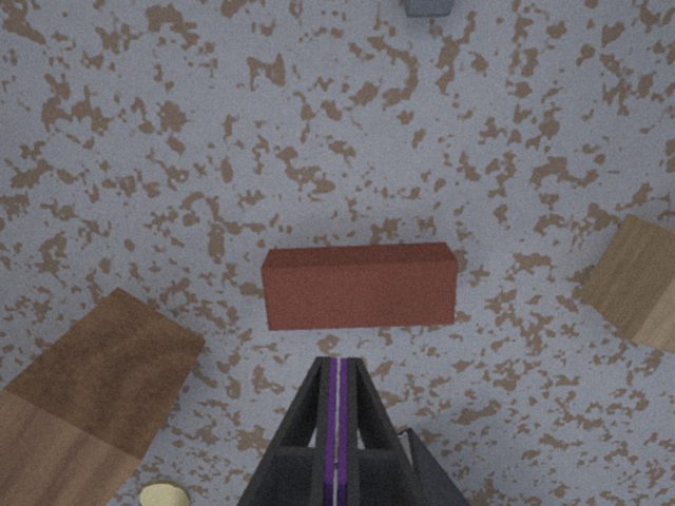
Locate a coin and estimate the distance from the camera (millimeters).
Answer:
[165, 493], 170 millimeters

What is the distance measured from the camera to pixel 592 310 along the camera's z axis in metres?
0.14

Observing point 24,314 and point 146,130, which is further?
point 24,314

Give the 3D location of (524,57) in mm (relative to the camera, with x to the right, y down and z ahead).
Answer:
(50, -52, 111)

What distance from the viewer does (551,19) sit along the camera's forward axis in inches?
4.22

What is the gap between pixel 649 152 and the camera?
4.69 inches

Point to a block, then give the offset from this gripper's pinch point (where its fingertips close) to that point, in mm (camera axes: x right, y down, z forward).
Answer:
(360, 286), offset (6, -23, 13)

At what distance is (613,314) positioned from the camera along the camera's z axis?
11.9 cm

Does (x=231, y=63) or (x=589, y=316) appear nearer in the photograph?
(x=231, y=63)

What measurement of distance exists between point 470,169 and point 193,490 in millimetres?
166

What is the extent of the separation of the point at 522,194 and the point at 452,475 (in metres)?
0.12

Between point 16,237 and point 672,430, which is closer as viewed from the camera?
point 16,237

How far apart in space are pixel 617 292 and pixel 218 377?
13.2 cm

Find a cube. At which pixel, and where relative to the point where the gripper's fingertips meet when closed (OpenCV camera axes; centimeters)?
[637, 283], offset (8.2, -2.5, 1.0)

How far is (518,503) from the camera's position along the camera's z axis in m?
0.17

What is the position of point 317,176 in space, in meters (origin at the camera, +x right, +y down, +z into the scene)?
(-0.006, -0.023, 0.123)

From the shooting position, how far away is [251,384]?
0.15 m

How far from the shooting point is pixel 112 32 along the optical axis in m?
0.11

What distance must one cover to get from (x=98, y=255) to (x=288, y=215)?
6.3 centimetres

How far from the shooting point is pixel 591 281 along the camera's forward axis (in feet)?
0.43
